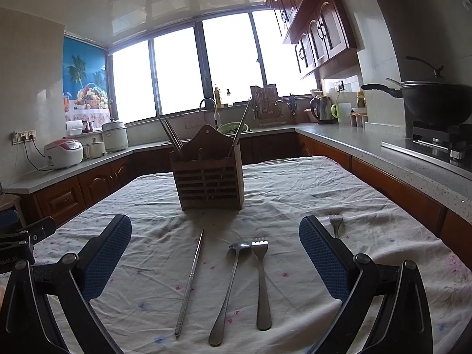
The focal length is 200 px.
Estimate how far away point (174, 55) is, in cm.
229.9
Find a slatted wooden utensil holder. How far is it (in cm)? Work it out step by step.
Position in the image: (208, 181)
Endpoints: (202, 126), (210, 208)
Size in pixels = √((210 - 202)² + (208 - 126)²) = 82 px
Actual size ≈ 19.2 cm
Distance = focal length × actual size / size in pixels = 200 × 19.2 / 82 = 46.8 cm
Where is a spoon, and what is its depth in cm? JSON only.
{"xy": [218, 330], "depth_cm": 14.4}
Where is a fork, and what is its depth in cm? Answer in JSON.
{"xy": [259, 245], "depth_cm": 26.5}
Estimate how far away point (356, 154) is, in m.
0.54
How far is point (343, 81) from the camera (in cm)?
143.7
